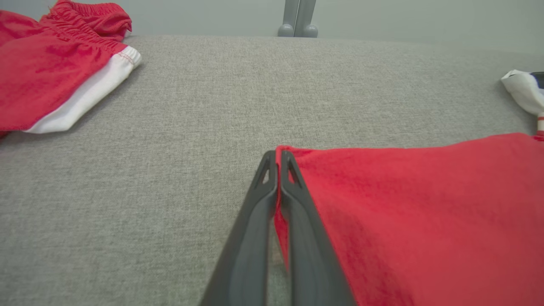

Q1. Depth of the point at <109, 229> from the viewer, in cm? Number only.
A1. 10.8

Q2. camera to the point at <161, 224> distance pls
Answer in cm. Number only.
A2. 11.2

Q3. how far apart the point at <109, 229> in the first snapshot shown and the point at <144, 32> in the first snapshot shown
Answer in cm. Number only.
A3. 53.8

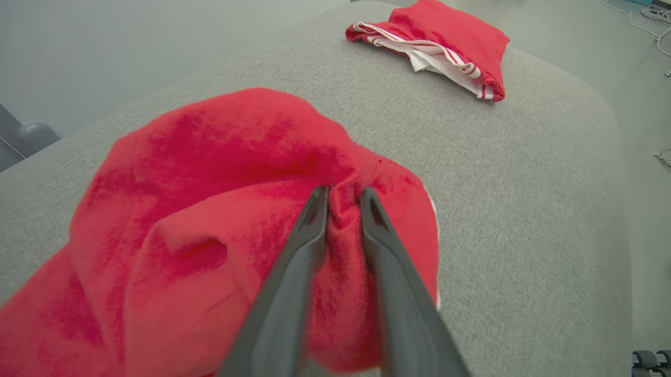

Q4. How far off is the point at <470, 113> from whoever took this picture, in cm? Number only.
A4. 27.7

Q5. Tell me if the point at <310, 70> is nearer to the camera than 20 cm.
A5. No.

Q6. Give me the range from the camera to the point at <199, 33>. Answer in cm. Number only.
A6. 53.4

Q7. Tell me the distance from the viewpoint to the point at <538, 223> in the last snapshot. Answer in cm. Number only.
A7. 20.3

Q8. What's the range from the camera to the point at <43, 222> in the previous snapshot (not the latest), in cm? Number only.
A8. 10.7

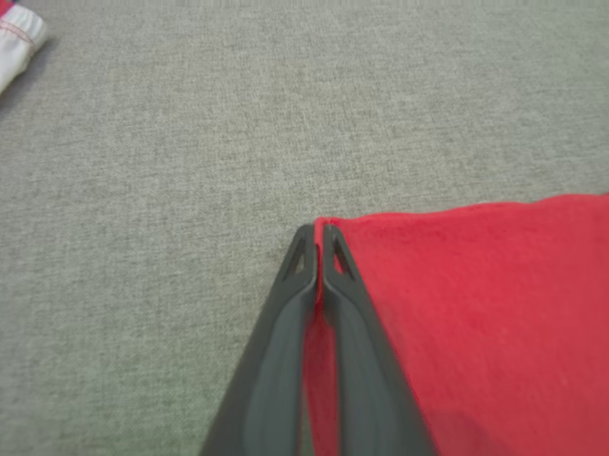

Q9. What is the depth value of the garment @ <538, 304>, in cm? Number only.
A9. 9.6

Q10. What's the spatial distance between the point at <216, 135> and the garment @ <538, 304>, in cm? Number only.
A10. 12.6

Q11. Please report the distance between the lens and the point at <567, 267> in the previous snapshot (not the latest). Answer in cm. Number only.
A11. 18.6

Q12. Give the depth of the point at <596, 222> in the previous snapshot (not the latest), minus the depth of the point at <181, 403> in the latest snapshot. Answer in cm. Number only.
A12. 13.0

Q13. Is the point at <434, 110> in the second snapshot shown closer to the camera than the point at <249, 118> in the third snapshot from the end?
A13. No.

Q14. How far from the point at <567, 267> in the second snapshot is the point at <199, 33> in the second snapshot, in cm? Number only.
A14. 69.2

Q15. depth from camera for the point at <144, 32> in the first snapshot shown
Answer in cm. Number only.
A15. 48.5

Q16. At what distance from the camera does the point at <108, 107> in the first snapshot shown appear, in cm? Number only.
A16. 15.5

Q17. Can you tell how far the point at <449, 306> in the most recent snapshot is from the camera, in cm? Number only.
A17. 9.6

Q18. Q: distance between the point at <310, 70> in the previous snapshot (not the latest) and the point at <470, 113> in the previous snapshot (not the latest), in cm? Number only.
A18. 18.5

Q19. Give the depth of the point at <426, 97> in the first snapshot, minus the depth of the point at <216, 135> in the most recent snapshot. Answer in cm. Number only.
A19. 7.3

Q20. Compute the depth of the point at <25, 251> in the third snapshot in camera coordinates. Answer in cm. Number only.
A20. 10.3

